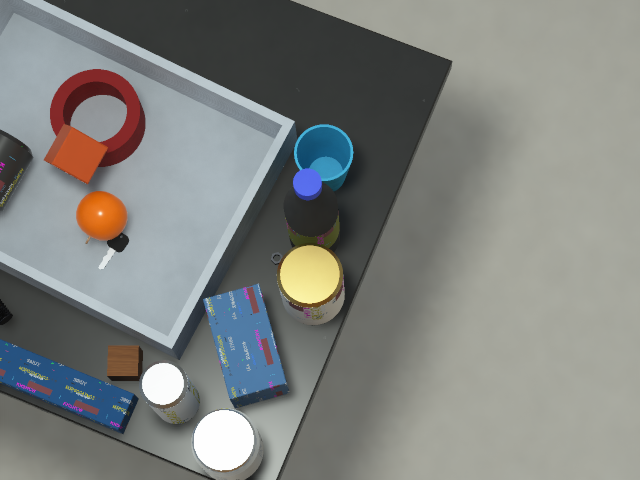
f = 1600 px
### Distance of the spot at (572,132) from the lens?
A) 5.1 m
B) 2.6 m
B)

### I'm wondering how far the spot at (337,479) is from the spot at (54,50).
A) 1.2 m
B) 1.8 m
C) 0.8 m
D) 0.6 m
C)

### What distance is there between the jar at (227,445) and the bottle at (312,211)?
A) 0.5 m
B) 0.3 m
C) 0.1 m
B)

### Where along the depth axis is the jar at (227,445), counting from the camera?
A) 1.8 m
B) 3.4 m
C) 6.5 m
A)

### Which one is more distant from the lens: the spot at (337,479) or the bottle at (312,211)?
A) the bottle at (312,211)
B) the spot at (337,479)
B)

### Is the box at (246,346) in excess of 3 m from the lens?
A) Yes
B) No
B)

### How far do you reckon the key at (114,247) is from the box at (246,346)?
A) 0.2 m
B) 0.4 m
A)

